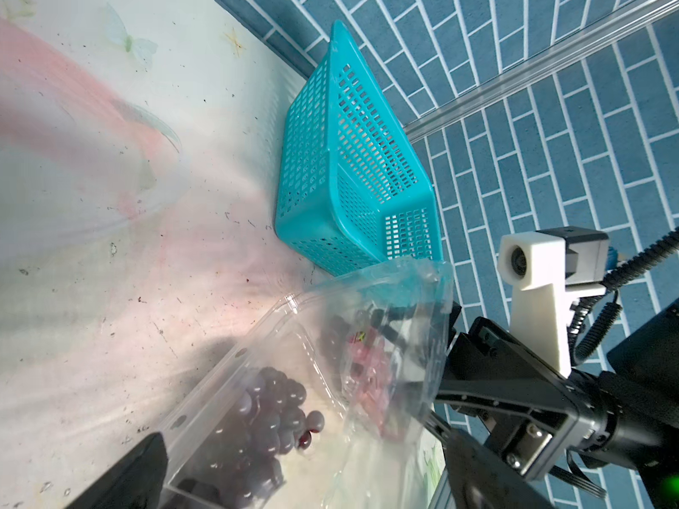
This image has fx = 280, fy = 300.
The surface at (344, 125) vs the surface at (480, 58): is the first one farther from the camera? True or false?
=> False.
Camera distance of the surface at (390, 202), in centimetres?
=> 58.5 centimeters.
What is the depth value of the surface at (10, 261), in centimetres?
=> 13.4 centimeters.
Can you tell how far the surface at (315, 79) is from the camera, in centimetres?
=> 34.4 centimeters.
